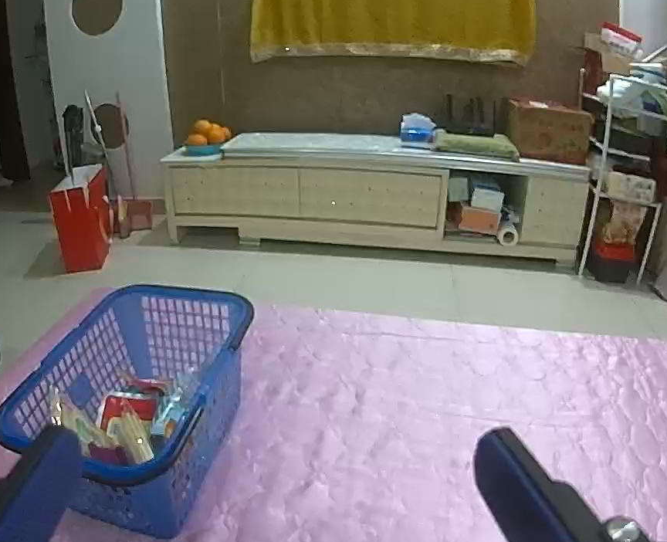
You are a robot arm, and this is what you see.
> If I'm looking through this camera, how far away is the spot at (x=296, y=489)?
0.42 m
> So how far away from us is the spot at (x=260, y=240) in this picture?
1.95 m
> need distance the spot at (x=504, y=76) to the spot at (x=595, y=279)
0.92 m
